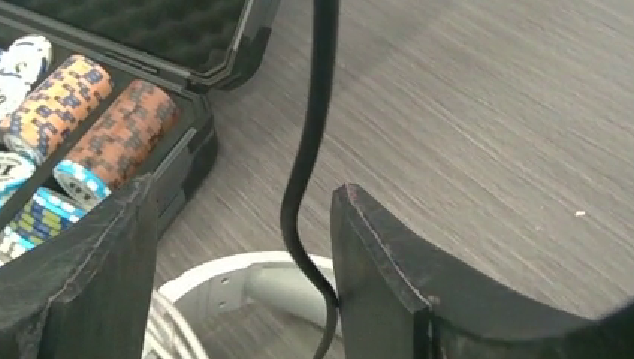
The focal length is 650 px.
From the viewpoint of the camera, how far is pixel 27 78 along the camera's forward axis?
0.405m

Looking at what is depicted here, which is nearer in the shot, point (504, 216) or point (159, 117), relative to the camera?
point (159, 117)

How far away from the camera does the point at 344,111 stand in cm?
45.2

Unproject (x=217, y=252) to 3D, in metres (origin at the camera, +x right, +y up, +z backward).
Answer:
(-0.060, -0.043, -0.389)

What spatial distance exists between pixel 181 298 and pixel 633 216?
0.267m

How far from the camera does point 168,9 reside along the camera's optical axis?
42.1 cm

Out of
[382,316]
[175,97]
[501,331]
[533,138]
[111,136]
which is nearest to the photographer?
[501,331]

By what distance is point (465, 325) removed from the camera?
0.071 m

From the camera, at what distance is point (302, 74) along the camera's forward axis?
0.473 m

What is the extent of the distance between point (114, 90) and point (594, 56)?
1.106 feet

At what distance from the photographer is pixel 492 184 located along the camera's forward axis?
1.359 ft

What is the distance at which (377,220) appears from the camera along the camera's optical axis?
116 millimetres

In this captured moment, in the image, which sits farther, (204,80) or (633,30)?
(633,30)

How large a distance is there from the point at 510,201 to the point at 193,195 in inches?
7.71

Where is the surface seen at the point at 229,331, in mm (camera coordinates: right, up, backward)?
(-49, -83, -361)

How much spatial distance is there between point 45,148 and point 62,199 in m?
0.045

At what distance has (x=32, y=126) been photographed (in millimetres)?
360

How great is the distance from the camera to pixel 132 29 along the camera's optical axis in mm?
427

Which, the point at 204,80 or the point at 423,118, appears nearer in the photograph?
the point at 204,80

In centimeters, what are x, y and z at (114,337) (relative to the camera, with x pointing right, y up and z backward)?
(-3.2, -2.5, -10.2)

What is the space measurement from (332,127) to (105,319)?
355 mm

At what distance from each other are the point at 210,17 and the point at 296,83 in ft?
0.284

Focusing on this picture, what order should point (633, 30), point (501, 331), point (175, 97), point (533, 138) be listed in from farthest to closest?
1. point (633, 30)
2. point (533, 138)
3. point (175, 97)
4. point (501, 331)
